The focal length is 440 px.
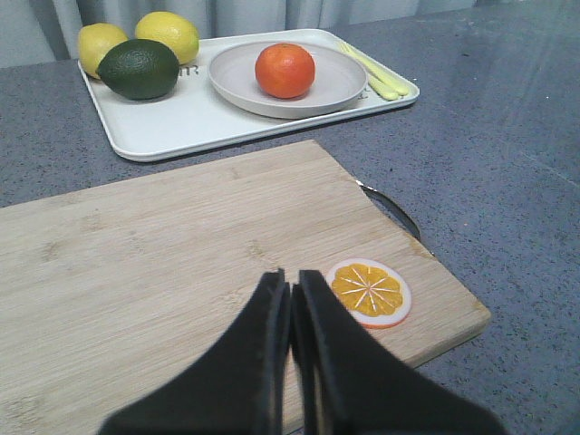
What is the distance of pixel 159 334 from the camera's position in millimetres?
269

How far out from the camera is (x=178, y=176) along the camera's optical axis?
0.393 metres

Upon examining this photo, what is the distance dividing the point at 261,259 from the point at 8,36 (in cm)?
47.8

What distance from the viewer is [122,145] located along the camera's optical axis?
1.469ft

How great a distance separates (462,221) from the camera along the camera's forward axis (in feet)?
1.285

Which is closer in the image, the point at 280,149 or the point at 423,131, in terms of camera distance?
the point at 280,149

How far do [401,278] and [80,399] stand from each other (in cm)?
20.9

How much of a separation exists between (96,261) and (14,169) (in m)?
0.171

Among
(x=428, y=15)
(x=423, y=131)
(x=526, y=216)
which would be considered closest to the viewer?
(x=526, y=216)

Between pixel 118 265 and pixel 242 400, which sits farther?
pixel 118 265

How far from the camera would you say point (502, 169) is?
0.460 metres

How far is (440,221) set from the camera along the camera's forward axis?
39.0 centimetres

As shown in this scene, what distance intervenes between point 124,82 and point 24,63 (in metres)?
0.199

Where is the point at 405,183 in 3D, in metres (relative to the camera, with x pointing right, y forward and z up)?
(0.112, 0.432, 0.013)

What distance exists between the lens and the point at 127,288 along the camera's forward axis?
29.4 cm

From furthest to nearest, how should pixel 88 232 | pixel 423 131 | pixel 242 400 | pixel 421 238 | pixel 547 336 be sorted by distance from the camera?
1. pixel 423 131
2. pixel 421 238
3. pixel 88 232
4. pixel 547 336
5. pixel 242 400

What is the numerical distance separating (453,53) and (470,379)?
1.916 feet

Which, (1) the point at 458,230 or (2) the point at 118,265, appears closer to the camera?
(2) the point at 118,265

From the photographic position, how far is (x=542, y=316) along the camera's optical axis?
31.6 centimetres

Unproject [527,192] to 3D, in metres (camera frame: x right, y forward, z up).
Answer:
(0.228, 0.431, 0.005)

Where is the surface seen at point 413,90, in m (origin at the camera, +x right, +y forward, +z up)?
(0.158, 0.574, 0.138)

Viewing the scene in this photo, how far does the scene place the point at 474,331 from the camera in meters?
0.292

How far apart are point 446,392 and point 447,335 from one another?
0.236m
